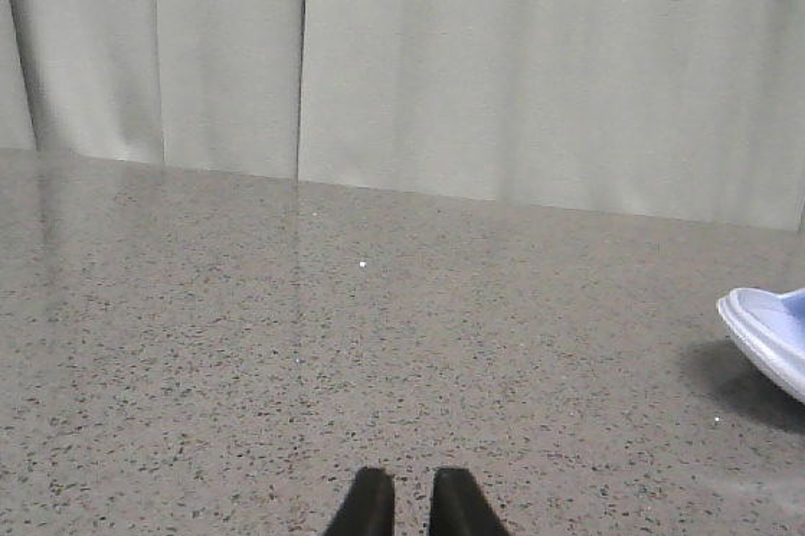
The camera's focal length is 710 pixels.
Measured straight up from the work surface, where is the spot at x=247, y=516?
0.0cm
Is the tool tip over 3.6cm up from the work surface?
yes
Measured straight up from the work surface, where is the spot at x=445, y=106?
7.5cm
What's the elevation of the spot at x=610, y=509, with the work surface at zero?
0.0cm
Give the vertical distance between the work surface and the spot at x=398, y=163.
2.3cm
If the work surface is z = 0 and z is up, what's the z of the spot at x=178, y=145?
1.9cm
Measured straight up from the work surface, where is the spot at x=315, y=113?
5.9cm
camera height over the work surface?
16.1cm
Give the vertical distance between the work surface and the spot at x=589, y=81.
10.4cm
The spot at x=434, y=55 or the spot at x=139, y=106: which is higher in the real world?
the spot at x=434, y=55
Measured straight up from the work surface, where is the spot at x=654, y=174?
3.3cm
